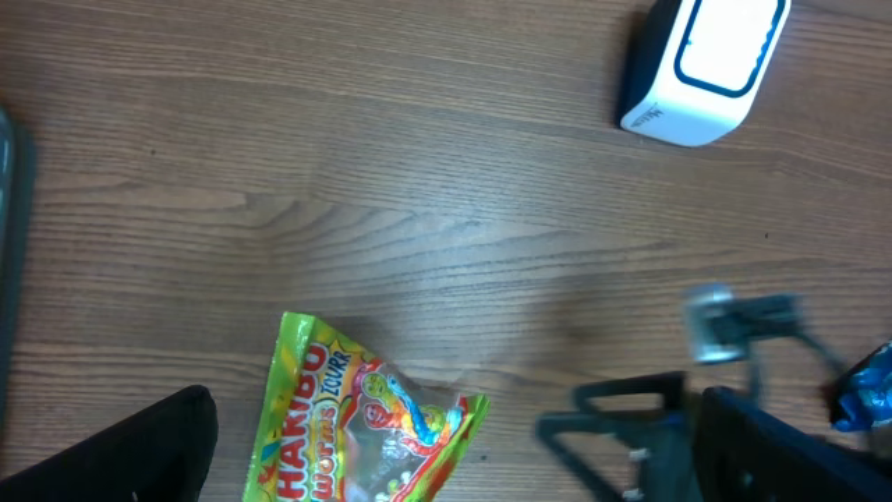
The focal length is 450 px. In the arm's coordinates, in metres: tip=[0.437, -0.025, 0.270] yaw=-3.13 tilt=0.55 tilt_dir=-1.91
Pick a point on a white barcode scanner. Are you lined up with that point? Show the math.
White barcode scanner: pixel (707, 41)
Going straight down, the gripper lands at: (376, 314)
Gap right in the image ≈ 0.241 m
Gap up in the image ≈ 0.212 m
Image right, in the arm's axes = (cos(yaw), sin(yaw)) = (cos(-3.13), sin(-3.13)) = (-1.000, -0.012)
Image up, in the arm's axes = (-sin(yaw), cos(yaw)) = (0.012, -1.000)
Move = gap right * image right + gap up * image up = 0.241 * (-1.000, -0.012) + 0.212 * (0.012, -1.000) = (-0.238, -0.215) m
New position = tip + move = (0.437, -0.025) + (-0.238, -0.215) = (0.199, -0.240) m
Distance to move = sqrt((-0.238)^2 + (-0.215)^2) = 0.321 m
Lined up (within 0.02 m)? 0.321 >= 0.02, so no
